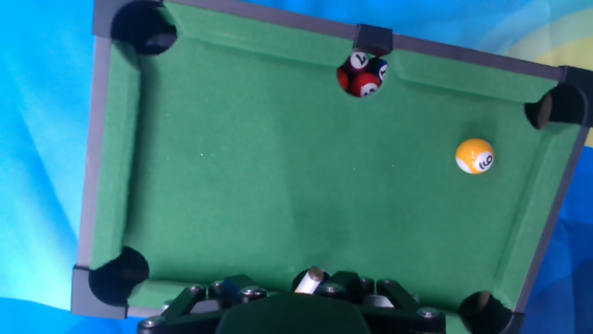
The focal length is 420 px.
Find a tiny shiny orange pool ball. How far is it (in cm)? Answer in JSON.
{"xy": [474, 154], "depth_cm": 29.5}
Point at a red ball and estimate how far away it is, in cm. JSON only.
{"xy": [365, 84], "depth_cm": 32.2}
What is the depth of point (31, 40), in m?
0.317
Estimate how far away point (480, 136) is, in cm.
31.6
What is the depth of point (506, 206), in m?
0.334
